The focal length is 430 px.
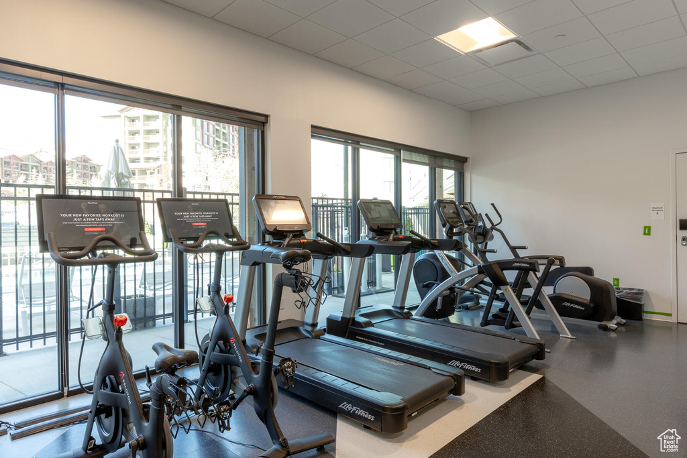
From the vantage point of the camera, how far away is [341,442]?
243 cm

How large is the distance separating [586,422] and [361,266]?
2.13 metres

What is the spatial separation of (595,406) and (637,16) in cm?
340

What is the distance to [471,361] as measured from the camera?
129 inches

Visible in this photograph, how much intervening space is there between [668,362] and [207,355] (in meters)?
3.87

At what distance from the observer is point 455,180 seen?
7156 millimetres

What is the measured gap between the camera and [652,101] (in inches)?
212

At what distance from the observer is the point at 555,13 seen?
377 centimetres

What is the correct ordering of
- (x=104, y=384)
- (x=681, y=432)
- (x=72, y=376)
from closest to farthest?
(x=104, y=384), (x=681, y=432), (x=72, y=376)

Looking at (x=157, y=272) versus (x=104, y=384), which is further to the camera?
(x=157, y=272)

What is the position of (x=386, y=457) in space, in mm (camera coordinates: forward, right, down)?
(2273, 231, 1222)

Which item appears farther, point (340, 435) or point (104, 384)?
point (340, 435)

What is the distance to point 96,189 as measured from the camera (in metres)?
3.24

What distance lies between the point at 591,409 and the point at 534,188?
426 centimetres

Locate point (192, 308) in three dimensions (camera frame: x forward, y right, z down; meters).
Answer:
(3.91, -1.38, 0.73)

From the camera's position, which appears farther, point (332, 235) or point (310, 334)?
point (332, 235)

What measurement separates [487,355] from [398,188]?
3.13m

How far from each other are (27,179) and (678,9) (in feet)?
17.7

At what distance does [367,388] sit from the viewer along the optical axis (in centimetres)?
264

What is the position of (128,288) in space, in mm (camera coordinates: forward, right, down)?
(3875, -1957, 537)

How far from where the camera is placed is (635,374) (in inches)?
135

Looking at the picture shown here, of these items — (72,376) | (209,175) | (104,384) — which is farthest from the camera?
(209,175)

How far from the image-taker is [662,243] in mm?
5332
